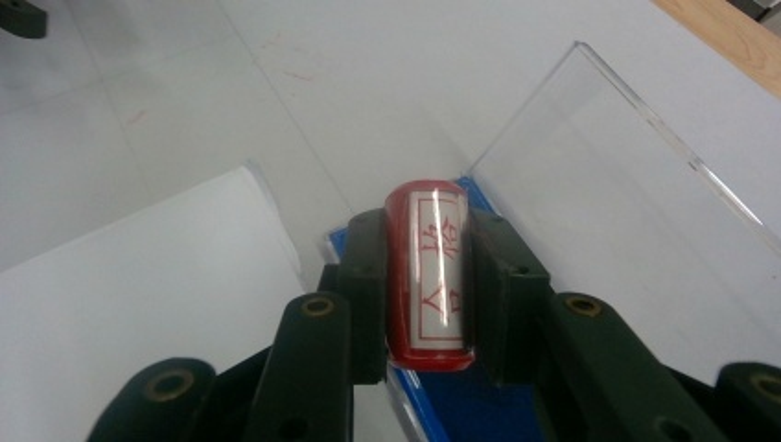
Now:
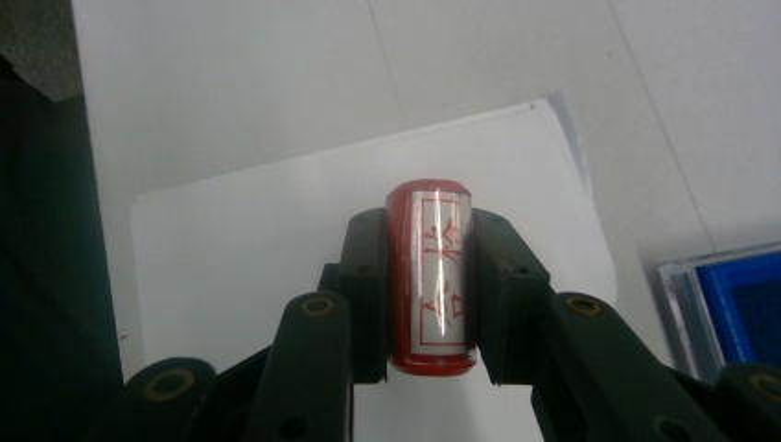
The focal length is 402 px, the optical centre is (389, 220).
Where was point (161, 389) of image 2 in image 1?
on the gripper
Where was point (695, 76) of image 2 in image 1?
[340, 130]
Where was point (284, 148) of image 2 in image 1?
[68, 237]
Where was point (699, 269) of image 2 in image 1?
[330, 236]
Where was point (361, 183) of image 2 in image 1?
[123, 244]
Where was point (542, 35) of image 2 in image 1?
[241, 130]
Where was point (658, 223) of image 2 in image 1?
[326, 219]
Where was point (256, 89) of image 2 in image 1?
[47, 205]
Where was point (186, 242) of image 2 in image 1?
out of view
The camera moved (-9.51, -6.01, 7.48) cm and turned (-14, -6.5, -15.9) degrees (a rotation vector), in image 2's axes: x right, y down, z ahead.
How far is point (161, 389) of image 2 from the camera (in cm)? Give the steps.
In image 1: it moves with the camera, so can't triangulate
Depth by eye: about 5.6 cm
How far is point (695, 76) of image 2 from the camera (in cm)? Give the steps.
In image 1: (340, 130)
Lens distortion: small
Without the rotation = (340, 130) rotated by (14, 6.5, 15.9) degrees = (426, 16)
Disparity in x = 426 - 695 = -269 px
Pixels from centre = 426 - 389 = 37 px
Depth = (focal length * move right - pixels from centre * move ahead) / disparity = (402 * (-9.51) - 37 * 7.48) / (-269) = (-3823.02 - 276.76) / (-269) = -4099.78 / (-269) = 15.2 cm
